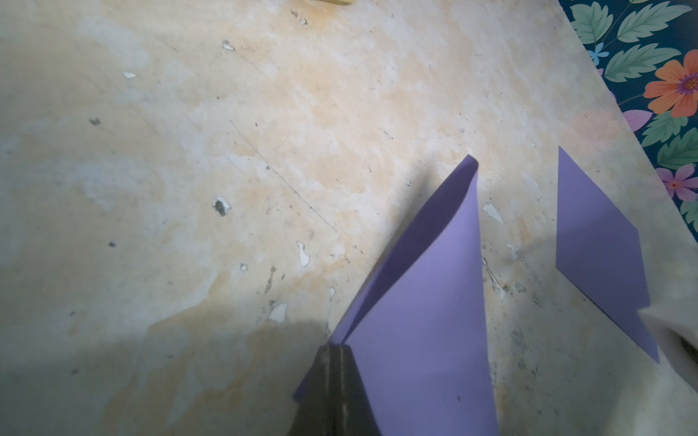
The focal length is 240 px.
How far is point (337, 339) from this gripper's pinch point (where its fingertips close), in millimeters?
9

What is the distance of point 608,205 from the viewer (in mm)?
279

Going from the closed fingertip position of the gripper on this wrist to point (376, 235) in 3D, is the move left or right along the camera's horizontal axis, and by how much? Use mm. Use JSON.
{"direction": "right", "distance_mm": 20}

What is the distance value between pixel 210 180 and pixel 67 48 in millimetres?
67

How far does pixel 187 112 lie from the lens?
10.3cm

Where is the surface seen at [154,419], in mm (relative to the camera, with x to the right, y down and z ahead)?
(-56, 58, 74)

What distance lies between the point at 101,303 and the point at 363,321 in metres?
0.095

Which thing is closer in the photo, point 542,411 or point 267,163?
point 267,163

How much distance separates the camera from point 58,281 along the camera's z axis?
7.4 cm

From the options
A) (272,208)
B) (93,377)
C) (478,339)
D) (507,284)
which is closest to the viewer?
(93,377)

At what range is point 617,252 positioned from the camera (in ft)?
0.836

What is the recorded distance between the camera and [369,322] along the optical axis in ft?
0.367

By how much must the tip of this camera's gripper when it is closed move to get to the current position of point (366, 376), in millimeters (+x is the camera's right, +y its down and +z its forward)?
(12, 13, 9)

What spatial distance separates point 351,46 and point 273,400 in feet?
0.618

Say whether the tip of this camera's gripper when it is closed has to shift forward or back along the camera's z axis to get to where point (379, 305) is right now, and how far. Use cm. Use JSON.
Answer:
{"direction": "forward", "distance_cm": 2.0}

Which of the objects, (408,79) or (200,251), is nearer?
(200,251)

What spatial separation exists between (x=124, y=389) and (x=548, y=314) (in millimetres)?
241

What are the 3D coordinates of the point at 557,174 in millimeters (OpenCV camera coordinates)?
(226, -43, 251)

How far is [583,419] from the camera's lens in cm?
16.1

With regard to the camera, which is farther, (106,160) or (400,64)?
(400,64)

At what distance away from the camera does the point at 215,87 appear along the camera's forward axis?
0.112 metres

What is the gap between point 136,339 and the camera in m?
0.078

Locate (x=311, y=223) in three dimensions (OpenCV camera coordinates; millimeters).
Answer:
(-13, 2, 113)

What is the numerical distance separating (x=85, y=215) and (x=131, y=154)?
2.5 cm

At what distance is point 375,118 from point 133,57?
0.119 metres

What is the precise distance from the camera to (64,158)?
8.2 centimetres

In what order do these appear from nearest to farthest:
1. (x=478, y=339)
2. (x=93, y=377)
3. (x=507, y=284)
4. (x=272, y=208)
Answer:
1. (x=93, y=377)
2. (x=272, y=208)
3. (x=478, y=339)
4. (x=507, y=284)
